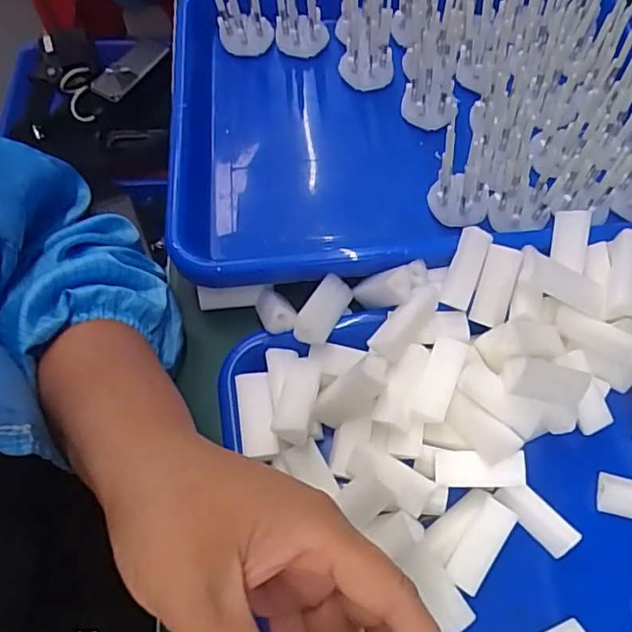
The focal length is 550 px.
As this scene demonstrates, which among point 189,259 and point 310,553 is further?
point 189,259

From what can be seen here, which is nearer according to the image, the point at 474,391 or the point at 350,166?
the point at 474,391

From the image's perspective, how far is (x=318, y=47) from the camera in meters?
0.417

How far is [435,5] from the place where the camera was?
0.400m

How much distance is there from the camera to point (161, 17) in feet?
3.479

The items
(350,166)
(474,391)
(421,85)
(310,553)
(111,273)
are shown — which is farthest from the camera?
(350,166)

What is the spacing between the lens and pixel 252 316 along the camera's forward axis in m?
0.358

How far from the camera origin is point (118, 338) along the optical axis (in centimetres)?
29.1

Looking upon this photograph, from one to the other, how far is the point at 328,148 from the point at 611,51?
0.670ft

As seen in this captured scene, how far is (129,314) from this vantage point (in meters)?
0.309

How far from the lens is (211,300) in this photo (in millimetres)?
349

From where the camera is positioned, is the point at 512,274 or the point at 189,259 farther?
the point at 189,259

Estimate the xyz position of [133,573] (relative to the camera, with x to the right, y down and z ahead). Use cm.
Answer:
(-5.8, 8.3, 18.6)

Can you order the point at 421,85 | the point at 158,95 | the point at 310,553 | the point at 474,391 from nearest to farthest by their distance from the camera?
the point at 310,553
the point at 474,391
the point at 421,85
the point at 158,95

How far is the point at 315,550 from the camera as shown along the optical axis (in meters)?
0.186

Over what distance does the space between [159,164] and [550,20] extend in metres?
0.583

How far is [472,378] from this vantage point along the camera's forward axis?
0.914ft

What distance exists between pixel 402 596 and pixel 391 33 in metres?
0.391

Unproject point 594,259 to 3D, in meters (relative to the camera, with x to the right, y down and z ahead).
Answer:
(0.164, -0.033, 0.308)

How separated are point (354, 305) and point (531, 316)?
10.2 centimetres

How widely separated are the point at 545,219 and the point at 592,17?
0.573 ft

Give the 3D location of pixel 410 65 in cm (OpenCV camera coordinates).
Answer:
(7.0, -18.5, 40.5)

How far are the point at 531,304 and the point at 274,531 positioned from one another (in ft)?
0.612
